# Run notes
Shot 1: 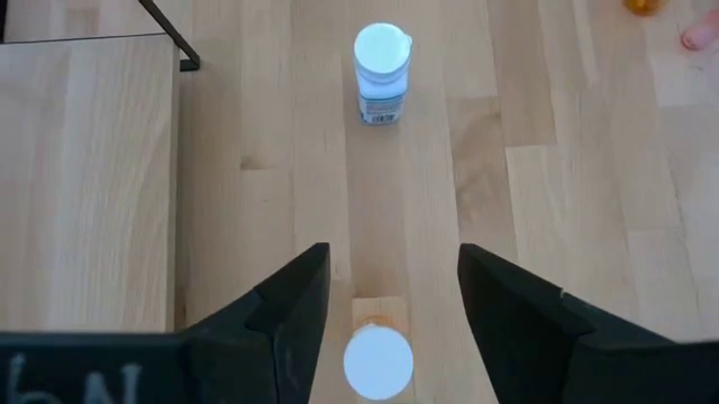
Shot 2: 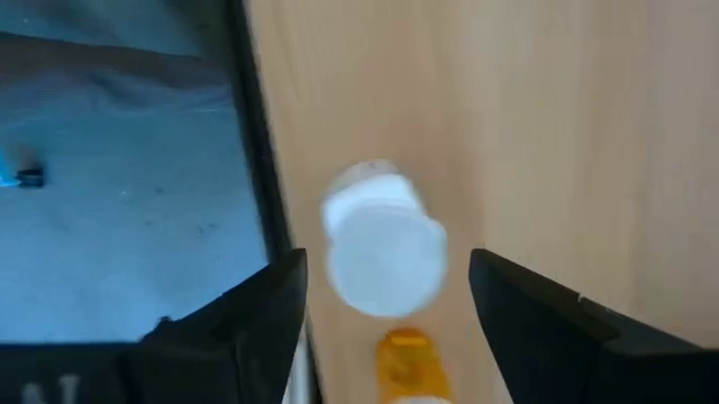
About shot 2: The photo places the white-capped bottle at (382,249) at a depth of 4.7 inches.
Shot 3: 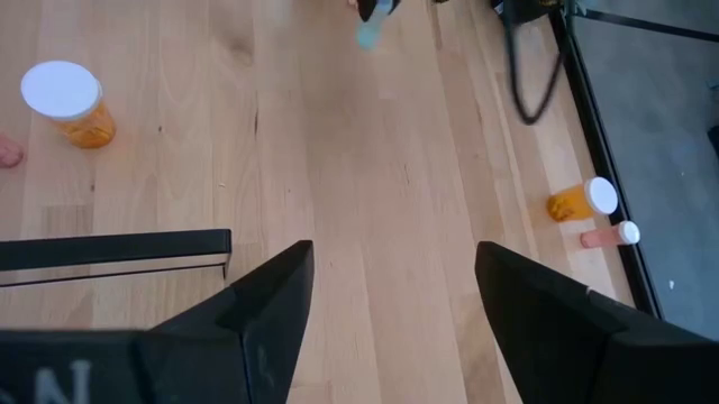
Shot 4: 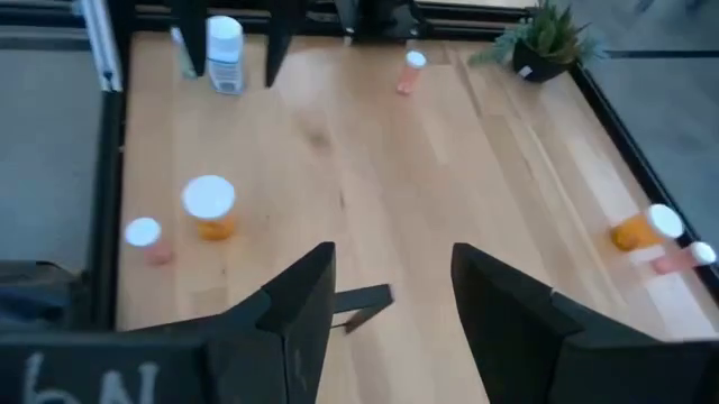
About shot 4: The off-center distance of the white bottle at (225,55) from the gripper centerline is 6.7 inches left.
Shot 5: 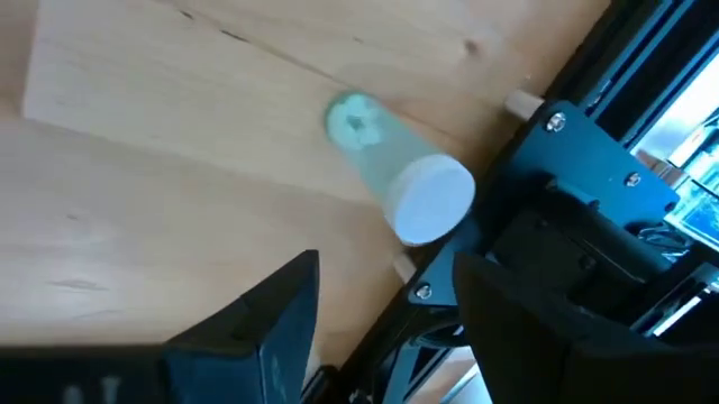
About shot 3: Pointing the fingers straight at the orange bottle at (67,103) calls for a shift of 8.7 inches left and 1.2 inches up.
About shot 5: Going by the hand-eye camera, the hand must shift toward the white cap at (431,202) up.
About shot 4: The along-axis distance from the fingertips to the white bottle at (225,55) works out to 14.3 inches.
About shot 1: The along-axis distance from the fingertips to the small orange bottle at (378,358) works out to 3.4 inches.
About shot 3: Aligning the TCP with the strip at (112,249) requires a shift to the left.
